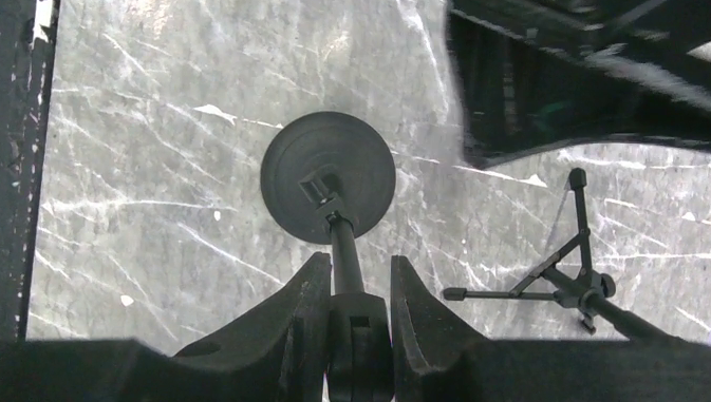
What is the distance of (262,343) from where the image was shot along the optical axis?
78mm

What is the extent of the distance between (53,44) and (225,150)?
0.143 m

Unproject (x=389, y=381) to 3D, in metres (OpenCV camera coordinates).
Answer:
(0.009, 0.048, 0.121)

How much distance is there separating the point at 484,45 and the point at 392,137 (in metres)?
0.253

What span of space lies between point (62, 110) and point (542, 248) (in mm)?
441

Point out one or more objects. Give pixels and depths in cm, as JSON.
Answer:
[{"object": "stand", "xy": [328, 177], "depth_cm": 40.0}]

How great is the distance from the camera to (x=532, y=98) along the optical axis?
151 mm

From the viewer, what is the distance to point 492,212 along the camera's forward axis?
0.438 m

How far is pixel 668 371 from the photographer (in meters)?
0.031

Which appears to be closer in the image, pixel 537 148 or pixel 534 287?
pixel 537 148

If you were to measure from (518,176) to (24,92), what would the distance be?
16.36 inches

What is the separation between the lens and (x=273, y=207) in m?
0.397

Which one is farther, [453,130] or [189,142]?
[453,130]

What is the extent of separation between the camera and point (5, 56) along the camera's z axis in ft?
1.134

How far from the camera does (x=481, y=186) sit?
0.430m

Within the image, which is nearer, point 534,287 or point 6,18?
point 6,18

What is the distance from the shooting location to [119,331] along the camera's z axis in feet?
1.328

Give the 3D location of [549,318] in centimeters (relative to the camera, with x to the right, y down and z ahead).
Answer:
(20.8, 12.5, 47.6)
